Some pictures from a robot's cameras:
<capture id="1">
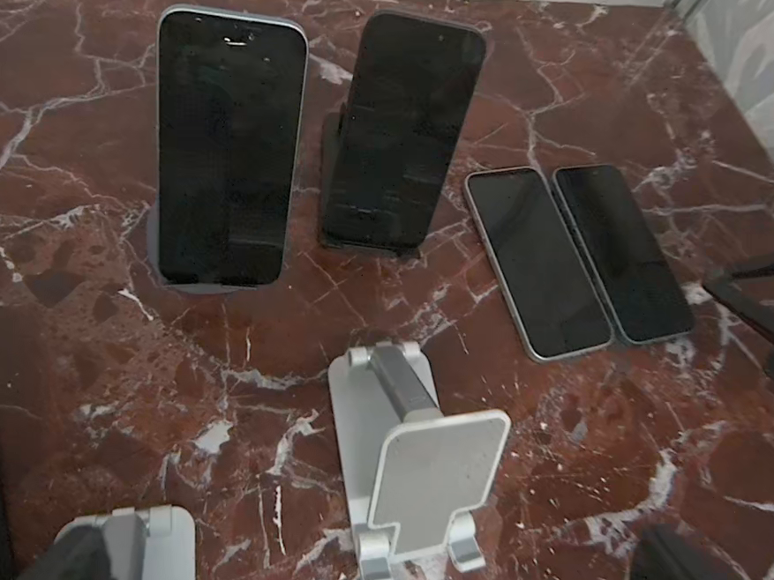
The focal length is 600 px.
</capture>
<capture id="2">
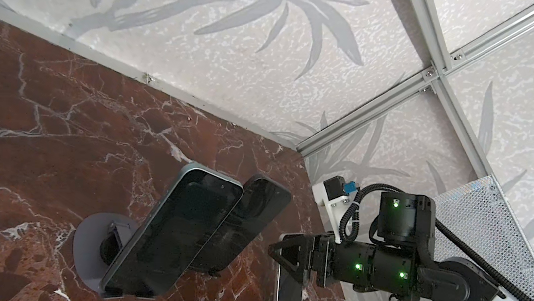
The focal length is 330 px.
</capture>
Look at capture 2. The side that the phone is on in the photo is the left.
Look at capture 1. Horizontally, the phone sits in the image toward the right.
